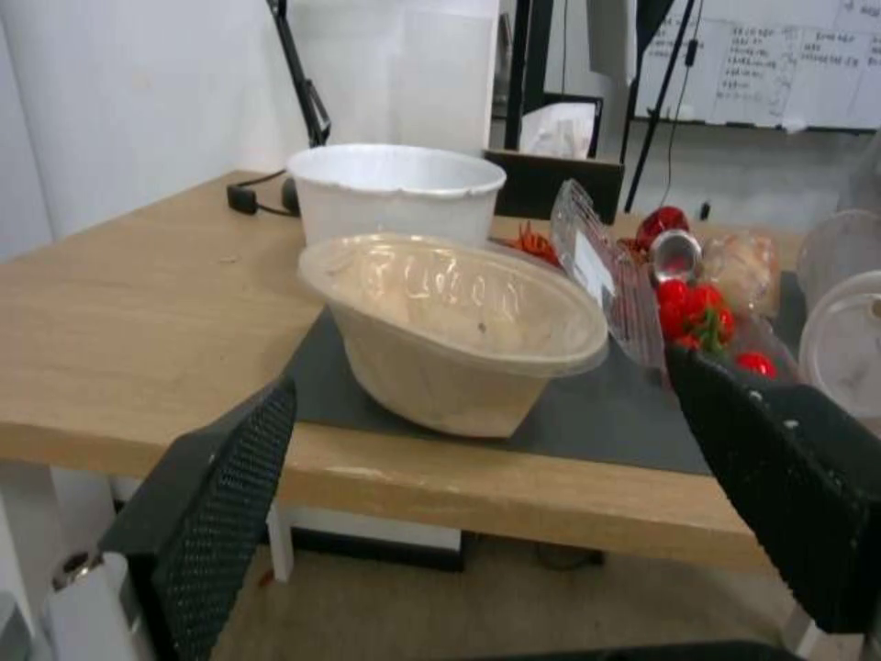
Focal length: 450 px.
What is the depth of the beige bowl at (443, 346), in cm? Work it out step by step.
Actual size ≈ 12.1 cm
Opposite edges: (427, 426), (464, 247)
Apparent size = √((464 − 427)² + (426 − 247)²) = 183 px
Distance from the camera = focal length × actual size / apparent size = 450 × 12.1 / 183 = 29.8 cm
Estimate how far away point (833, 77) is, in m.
2.22
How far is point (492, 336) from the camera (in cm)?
31.3
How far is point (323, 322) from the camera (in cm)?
37.5
